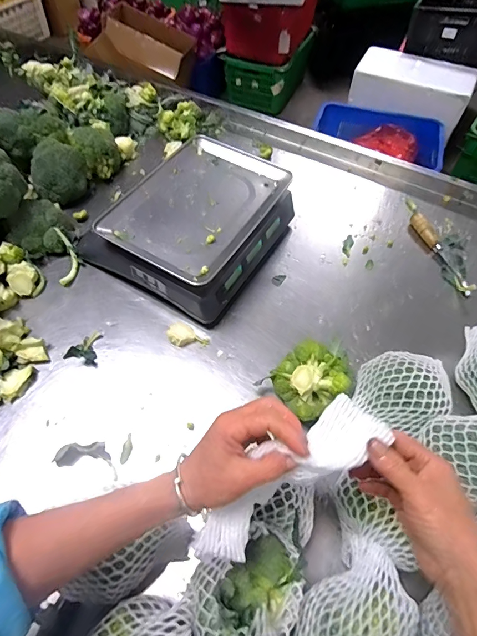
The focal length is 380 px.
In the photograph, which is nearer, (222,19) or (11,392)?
(11,392)

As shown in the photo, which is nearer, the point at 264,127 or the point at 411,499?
the point at 411,499

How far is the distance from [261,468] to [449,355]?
1.571 feet

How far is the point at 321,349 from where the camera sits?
0.557 m

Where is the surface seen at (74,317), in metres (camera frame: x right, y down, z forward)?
(-0.304, -0.001, 0.705)

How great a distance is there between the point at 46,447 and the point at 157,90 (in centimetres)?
93.9

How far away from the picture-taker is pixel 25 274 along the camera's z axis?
2.321ft

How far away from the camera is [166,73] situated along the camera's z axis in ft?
6.333

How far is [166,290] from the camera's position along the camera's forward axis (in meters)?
0.661

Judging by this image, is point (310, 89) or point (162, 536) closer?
point (162, 536)

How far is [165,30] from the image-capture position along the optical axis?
1922 mm

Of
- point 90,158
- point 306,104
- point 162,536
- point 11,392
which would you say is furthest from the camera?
point 306,104

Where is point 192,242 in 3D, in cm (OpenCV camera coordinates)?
(-8.0, -13.0, 65.7)

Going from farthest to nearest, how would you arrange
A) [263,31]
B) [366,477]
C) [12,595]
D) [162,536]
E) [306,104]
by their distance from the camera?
[306,104] → [263,31] → [162,536] → [366,477] → [12,595]

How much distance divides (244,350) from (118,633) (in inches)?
15.98

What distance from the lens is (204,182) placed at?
743mm

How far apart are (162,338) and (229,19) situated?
6.869 feet

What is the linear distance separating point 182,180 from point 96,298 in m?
0.282

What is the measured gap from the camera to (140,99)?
3.333 feet

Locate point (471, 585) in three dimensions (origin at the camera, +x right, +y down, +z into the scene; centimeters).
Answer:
(16.8, 19.3, 27.4)

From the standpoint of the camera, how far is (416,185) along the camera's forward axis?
0.873 meters

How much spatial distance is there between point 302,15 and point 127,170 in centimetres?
154.9

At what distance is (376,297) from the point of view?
2.369ft
